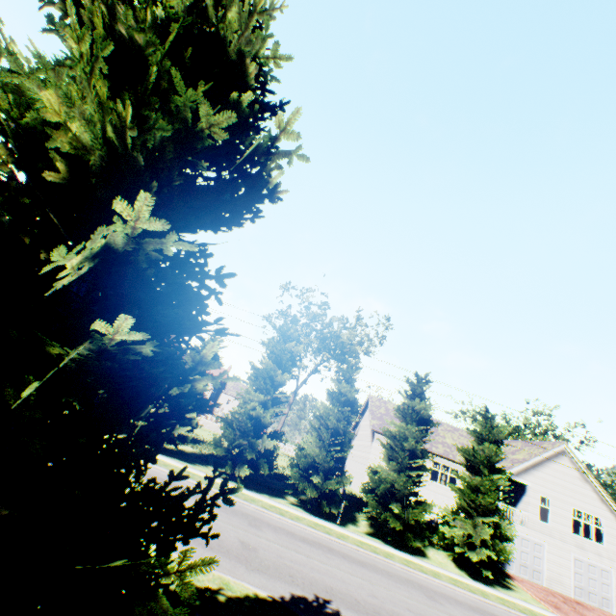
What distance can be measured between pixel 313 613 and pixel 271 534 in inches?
216

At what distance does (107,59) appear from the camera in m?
3.05

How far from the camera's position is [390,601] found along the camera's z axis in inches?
428

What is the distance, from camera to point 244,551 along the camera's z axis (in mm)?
10281

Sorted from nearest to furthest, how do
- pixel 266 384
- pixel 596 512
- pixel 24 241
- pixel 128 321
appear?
pixel 128 321, pixel 24 241, pixel 266 384, pixel 596 512

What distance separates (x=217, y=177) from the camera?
4301 mm

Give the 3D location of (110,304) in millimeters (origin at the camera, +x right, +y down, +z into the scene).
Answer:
(-2343, -40, 3648)

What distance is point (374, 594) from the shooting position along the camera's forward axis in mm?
10922

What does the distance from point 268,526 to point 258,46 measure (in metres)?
16.6

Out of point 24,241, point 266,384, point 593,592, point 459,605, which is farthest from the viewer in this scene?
point 593,592

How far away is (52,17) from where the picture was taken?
329 centimetres

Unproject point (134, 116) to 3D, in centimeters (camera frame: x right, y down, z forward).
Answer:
(-158, -173, 279)

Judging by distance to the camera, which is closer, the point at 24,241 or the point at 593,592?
the point at 24,241

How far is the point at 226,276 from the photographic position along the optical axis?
3.96m

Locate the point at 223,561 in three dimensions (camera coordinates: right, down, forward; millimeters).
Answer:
(-2478, 7462, 9062)

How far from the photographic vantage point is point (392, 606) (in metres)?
10.4

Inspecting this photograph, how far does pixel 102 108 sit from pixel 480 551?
27180 millimetres

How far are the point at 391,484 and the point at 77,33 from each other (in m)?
24.5

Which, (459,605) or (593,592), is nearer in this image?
(459,605)

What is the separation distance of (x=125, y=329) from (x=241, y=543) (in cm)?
1177

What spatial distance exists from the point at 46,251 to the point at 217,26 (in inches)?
132

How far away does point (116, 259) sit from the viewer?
288 cm

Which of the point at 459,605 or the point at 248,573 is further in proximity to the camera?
the point at 459,605
